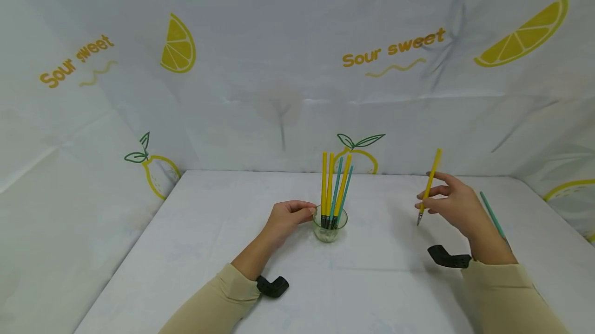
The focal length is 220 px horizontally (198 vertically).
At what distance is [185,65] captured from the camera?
44.1 cm

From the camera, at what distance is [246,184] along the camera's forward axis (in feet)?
2.026

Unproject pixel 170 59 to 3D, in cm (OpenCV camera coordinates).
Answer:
(-24.2, -24.1, 43.7)

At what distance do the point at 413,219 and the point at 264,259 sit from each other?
1.189 ft

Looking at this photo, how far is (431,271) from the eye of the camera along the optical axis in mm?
424

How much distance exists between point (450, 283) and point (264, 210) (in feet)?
1.331

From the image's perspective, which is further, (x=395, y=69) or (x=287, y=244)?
(x=287, y=244)

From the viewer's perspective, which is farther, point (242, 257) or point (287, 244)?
point (287, 244)

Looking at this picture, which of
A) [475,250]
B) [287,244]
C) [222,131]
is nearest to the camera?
[475,250]

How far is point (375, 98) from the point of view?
1.483ft

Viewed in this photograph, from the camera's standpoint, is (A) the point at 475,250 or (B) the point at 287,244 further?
(B) the point at 287,244

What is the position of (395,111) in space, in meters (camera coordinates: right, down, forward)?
(0.228, -0.136, 0.475)

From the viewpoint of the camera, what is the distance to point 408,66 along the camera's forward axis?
40.0 centimetres

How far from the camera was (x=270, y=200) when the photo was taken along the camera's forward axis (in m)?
0.561

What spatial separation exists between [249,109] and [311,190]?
0.284 metres

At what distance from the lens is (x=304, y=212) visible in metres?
0.450

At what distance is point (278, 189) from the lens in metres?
0.602

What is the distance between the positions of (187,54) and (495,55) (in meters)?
0.572

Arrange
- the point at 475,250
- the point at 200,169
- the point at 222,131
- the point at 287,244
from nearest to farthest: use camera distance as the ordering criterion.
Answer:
1. the point at 475,250
2. the point at 287,244
3. the point at 222,131
4. the point at 200,169

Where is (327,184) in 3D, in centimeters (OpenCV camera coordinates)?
(7.8, 4.1, 47.2)

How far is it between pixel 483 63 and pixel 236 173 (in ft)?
2.094

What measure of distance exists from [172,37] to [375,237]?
609 mm

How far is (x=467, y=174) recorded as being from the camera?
590 millimetres
